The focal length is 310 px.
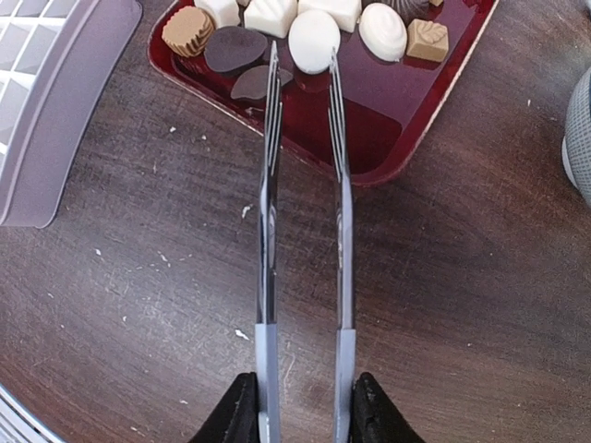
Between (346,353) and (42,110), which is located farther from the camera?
(42,110)

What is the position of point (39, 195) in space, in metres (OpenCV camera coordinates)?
(-0.165, -0.015, 0.150)

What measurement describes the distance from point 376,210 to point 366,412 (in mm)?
111

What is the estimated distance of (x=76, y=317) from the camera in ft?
0.555

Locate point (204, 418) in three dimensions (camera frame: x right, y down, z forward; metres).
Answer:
(-0.060, 0.126, 0.164)

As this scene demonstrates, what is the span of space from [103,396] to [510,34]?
0.389 m

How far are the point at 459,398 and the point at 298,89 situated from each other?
21.2cm

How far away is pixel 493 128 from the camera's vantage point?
0.532 ft

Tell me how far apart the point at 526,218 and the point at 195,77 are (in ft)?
0.720

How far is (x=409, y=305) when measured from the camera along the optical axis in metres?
0.161

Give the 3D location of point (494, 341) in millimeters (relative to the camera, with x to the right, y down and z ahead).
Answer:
(120, 76, 158)

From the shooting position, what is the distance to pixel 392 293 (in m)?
0.162

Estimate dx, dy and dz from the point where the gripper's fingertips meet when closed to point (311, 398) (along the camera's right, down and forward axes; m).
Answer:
(0.005, 0.050, 0.070)

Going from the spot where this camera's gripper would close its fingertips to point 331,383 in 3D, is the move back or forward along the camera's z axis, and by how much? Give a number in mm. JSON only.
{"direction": "forward", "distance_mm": 69}

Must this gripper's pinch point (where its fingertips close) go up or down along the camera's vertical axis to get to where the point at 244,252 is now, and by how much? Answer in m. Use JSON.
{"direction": "up", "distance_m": 0.036}

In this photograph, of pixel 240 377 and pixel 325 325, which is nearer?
pixel 240 377

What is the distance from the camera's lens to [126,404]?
0.544ft

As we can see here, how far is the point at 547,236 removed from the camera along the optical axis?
0.158 meters

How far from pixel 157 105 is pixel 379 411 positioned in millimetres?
191

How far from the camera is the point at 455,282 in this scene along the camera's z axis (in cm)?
16.1

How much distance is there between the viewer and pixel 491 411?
0.512ft

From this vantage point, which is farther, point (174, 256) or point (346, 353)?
point (174, 256)

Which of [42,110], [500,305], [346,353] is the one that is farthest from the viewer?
[500,305]

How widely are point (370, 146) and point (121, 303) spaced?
0.574ft

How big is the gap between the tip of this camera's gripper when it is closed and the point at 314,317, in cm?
7.2

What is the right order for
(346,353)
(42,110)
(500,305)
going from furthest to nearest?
(500,305) → (42,110) → (346,353)

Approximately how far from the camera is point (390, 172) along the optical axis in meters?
0.144
